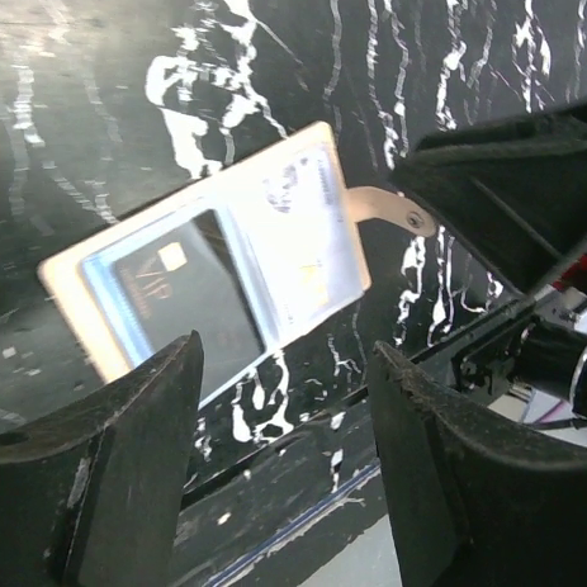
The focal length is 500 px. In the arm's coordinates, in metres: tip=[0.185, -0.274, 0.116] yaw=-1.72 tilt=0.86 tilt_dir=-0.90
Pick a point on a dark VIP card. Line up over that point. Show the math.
Dark VIP card: at (180, 283)
Going straight down, the gripper lands at: (157, 284)
Error right in the image ≈ 0.011 m
Error up in the image ≈ -0.001 m
Image right, in the arm's axes = (cos(yaw), sin(yaw)) = (cos(-1.72), sin(-1.72)) = (-0.149, -0.989)
Image up, in the arm's axes = (-sin(yaw), cos(yaw)) = (0.989, -0.149)
Move = error right × image right + error up × image up = 0.011 × (-0.149, -0.989) + (-0.001) × (0.989, -0.149) = (-0.003, -0.011) m
New position = tip + move = (0.185, -0.274) + (-0.003, -0.011) = (0.182, -0.285) m
Distance to move = √((-0.003)² + (-0.011)²) = 0.011 m
Lined up before the move (within 0.02 m)? 0.011 < 0.02, so yes
